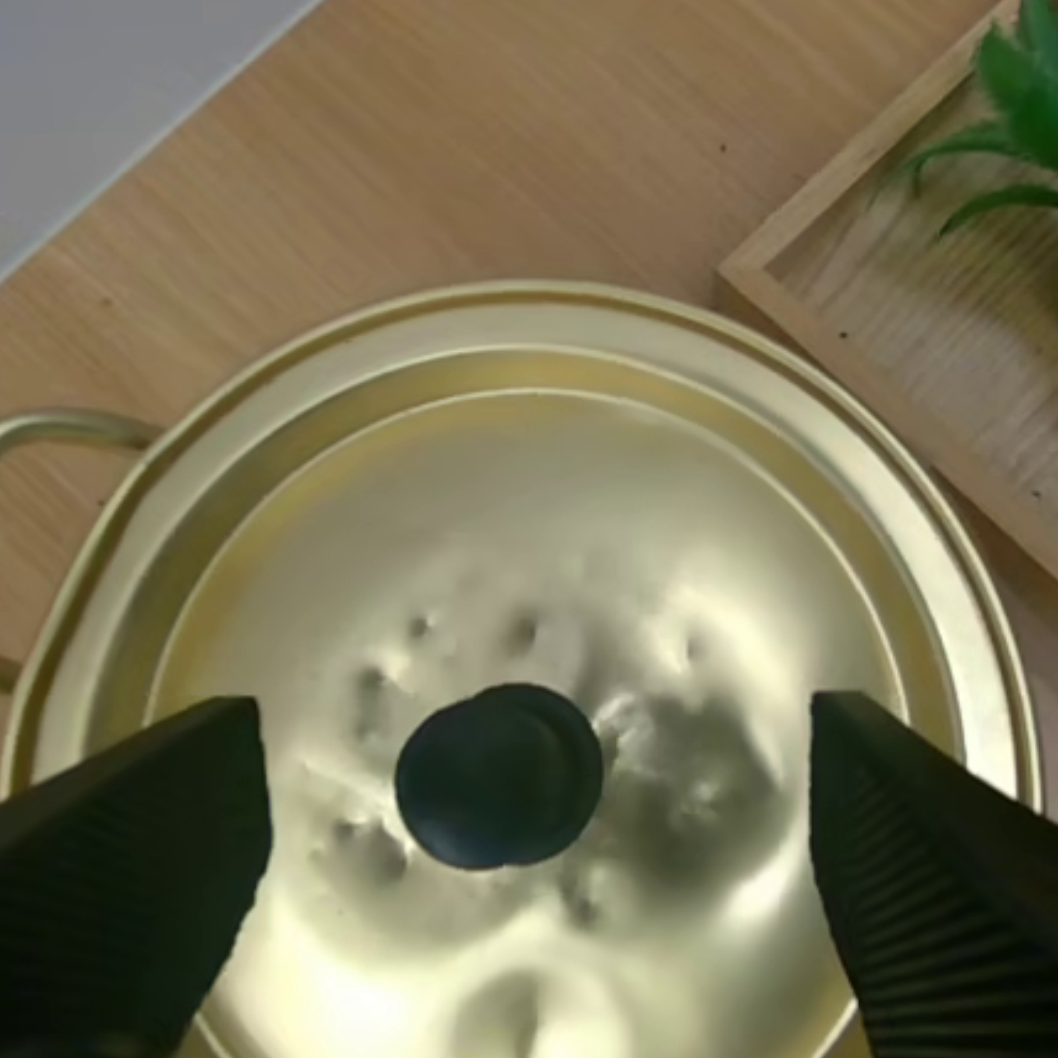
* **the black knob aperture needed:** 32 mm
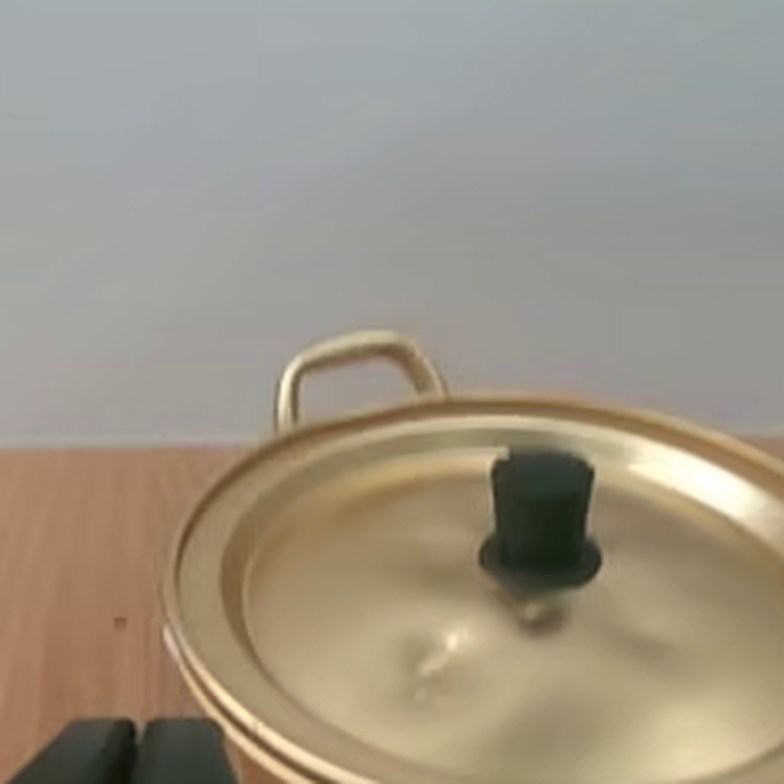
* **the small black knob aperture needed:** 20 mm
